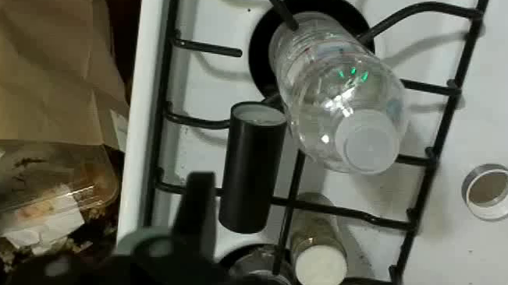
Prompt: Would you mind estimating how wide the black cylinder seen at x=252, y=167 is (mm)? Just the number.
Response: 38

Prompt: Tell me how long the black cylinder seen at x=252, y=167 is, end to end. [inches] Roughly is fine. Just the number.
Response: 4

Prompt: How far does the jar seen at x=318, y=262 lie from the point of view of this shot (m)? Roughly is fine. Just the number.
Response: 0.43

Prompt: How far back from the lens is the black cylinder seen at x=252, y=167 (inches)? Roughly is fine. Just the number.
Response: 16

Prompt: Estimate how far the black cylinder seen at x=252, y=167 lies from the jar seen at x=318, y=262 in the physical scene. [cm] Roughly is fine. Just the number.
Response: 9

